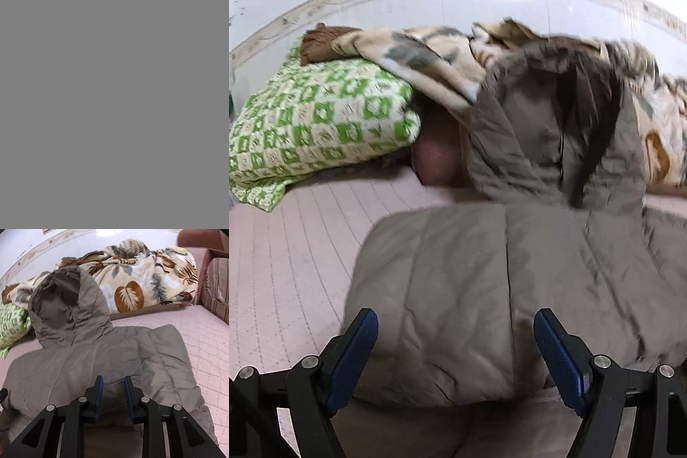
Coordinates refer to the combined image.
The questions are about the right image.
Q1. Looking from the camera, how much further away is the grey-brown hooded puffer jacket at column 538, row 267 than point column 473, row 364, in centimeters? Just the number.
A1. 4.4

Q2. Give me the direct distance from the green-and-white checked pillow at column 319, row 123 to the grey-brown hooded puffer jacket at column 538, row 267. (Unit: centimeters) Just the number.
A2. 38.4

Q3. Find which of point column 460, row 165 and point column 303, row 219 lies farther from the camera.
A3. point column 460, row 165

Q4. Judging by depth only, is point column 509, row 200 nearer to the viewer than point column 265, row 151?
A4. yes

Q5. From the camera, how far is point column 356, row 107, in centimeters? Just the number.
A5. 31.8

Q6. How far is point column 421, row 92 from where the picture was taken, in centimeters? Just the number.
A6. 38.4

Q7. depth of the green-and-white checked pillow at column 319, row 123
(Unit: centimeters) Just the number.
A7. 32.9

